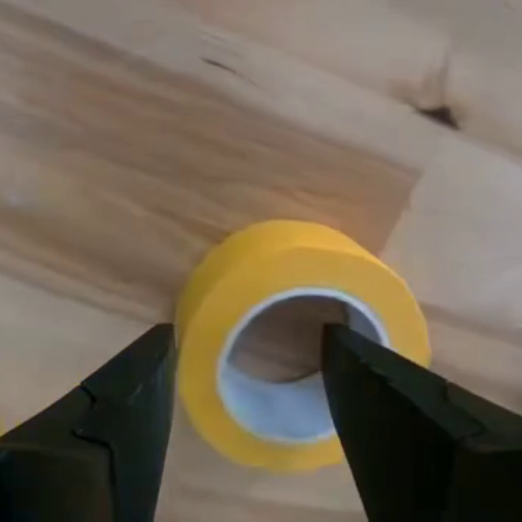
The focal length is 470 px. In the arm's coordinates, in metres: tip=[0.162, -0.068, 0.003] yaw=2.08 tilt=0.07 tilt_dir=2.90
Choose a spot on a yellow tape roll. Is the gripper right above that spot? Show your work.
Yellow tape roll: at (300, 345)
Where the gripper would land: (245, 303)
Offset right in the image ≈ 0.017 m
Offset up in the image ≈ -0.014 m
Image right, in the arm's axes = (cos(yaw), sin(yaw)) = (cos(2.08), sin(2.08)) = (-0.487, 0.873)
Image up, in the arm's axes = (-sin(yaw), cos(yaw)) = (-0.873, -0.487)
Move = offset right × image right + offset up × image up = 0.017 × (-0.487, 0.873) + (-0.014) × (-0.873, -0.487) = (0.004, 0.022) m
Target = tip + move = (0.162, -0.068) + (0.004, 0.022) = (0.166, -0.046) m
Length of the move = √(0.004² + 0.022²) = 0.022 m
Lined up (within 0.02 m)? 0.022 ≥ 0.02, so no
